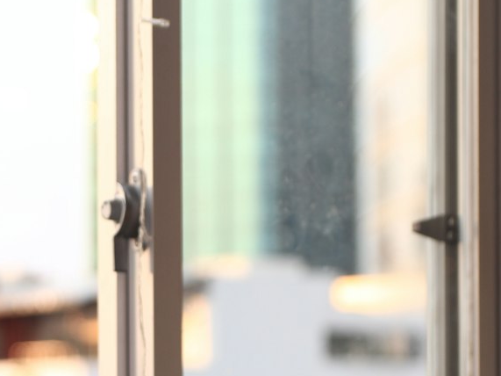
Query: Give me the range from the camera to the metal window latch seen at (127,217). Report lengths in m. No need to be exact.
Result: Approximately 1.8 metres.
Query: Give me the direct distance from the spot at pixel (354,196) to the metal window latch seen at (127,217). Report lengths in m. No need to be exact.
Result: Approximately 0.3 metres.
Query: What's the length of the vector from the spot at pixel (483,124) to the spot at pixel (359,197) (m)? No need to be exact.
Result: Approximately 0.1 metres.
Query: Check whether the distance from the camera to the spot at pixel (354,196) is below 5 metres.
Result: Yes.
Query: how far away is the spot at pixel (359,197) from the camera in this shot
Report lengths in m. No need to be exact.
Result: Approximately 2.0 metres.
Query: Camera-to-spot at pixel (300,59) range (m)? No need to be exact.
Result: Approximately 2.0 metres.
Query: Let me know the depth of the spot at pixel (483,124). Report lengths in m. No need to be exact.
Result: Approximately 2.0 metres.
